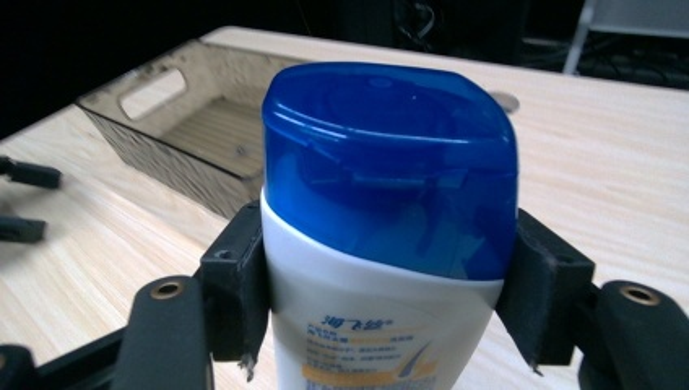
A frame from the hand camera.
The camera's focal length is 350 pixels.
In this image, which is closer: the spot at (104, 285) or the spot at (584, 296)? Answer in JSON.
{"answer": "spot at (584, 296)"}
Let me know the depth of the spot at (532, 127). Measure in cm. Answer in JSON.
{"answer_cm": 34.2}
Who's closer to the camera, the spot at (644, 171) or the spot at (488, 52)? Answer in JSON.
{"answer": "spot at (644, 171)"}
